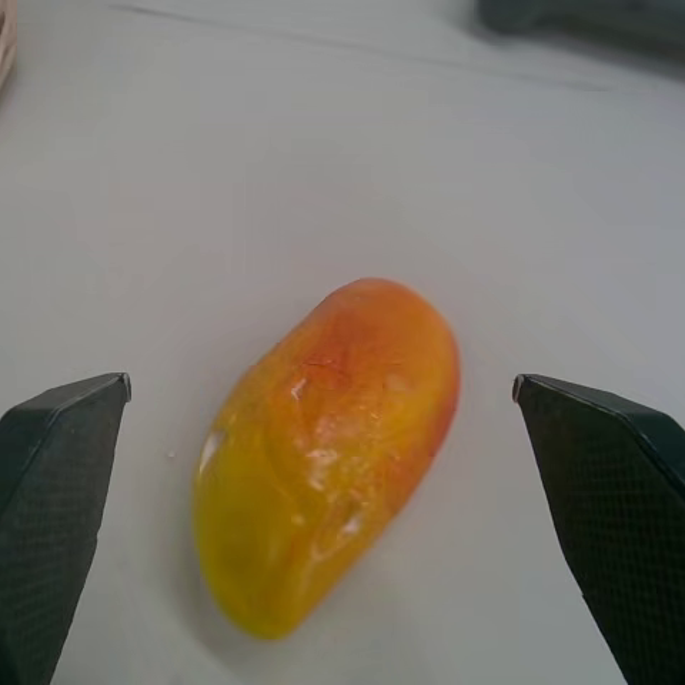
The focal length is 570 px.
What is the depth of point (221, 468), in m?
0.147
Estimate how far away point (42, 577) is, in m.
0.066
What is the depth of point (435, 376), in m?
0.161
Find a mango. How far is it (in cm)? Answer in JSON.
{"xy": [327, 435], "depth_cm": 14.1}
